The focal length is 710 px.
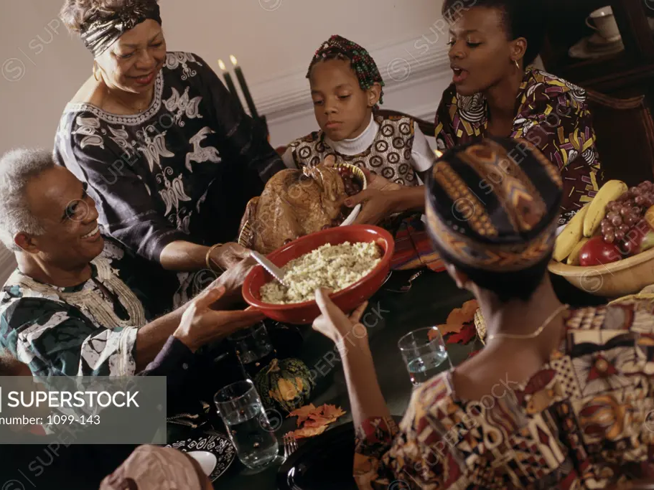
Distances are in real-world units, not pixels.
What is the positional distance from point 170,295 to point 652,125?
1816mm

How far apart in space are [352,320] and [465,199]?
2.15 ft

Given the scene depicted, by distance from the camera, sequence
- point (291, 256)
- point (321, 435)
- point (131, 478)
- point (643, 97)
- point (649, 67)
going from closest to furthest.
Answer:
point (131, 478) → point (321, 435) → point (291, 256) → point (643, 97) → point (649, 67)

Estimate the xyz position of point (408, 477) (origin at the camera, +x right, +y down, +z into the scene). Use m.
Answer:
(0.14, 0.39, 1.18)

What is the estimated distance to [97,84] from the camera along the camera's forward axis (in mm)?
2510

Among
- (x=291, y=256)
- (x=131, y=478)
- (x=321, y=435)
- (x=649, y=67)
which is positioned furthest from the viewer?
(x=649, y=67)

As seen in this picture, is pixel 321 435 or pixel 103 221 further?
pixel 103 221

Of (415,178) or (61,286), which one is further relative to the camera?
(415,178)

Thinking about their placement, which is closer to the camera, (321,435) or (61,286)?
(321,435)

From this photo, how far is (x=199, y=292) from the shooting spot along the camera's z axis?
8.57 feet

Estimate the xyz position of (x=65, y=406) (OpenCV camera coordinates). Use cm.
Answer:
(-79, 49, 213)

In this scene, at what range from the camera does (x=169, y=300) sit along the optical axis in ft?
8.76

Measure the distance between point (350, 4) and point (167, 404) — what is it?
5.69 feet

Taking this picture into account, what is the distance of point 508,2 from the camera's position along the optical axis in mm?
2276

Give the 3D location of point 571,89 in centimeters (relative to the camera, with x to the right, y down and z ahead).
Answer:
(78, -50, 227)

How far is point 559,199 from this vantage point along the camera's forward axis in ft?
3.51

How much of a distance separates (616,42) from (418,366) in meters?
1.95

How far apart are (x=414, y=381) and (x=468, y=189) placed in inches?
28.0

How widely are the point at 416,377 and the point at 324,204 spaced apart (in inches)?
29.6

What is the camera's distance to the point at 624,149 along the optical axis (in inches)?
98.1

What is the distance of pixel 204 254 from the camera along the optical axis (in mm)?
2363

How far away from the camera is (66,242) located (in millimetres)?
2164

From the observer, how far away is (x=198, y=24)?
295 centimetres
